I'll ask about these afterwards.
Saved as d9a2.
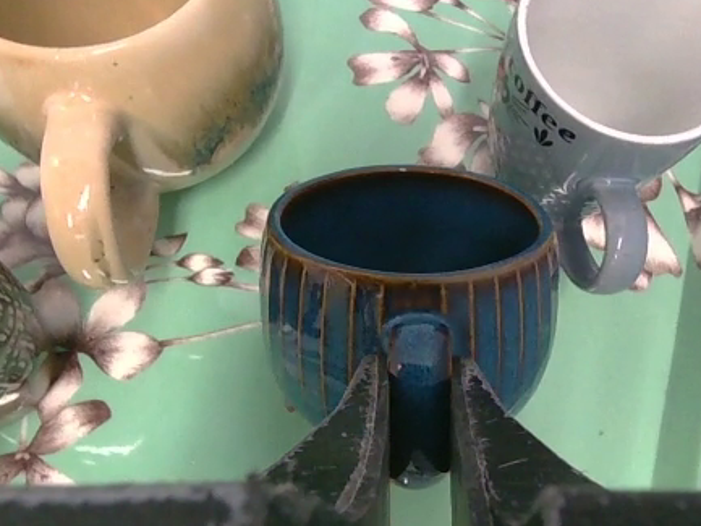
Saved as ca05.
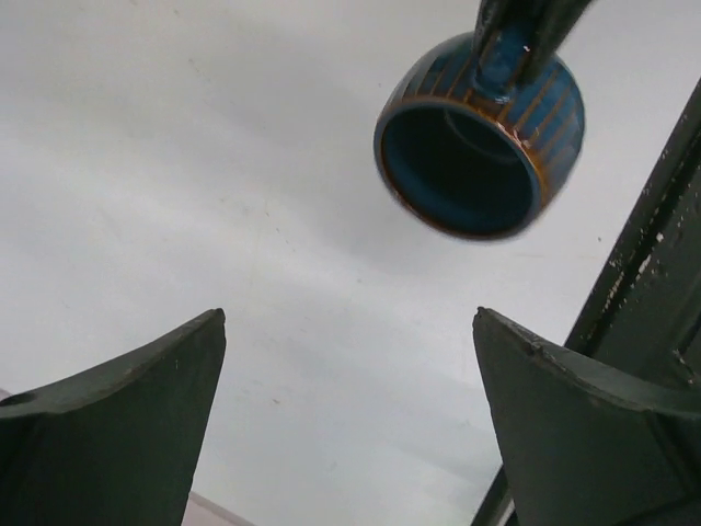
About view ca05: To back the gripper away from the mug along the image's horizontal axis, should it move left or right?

left

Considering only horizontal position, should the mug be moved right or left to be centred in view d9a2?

right

